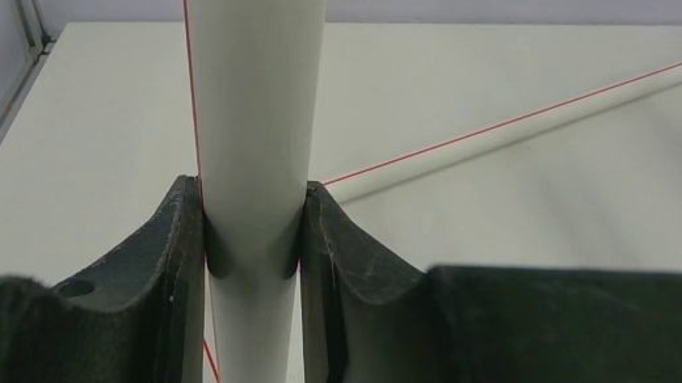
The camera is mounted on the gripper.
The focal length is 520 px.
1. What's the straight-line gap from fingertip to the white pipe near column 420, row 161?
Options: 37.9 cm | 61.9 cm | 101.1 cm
37.9 cm
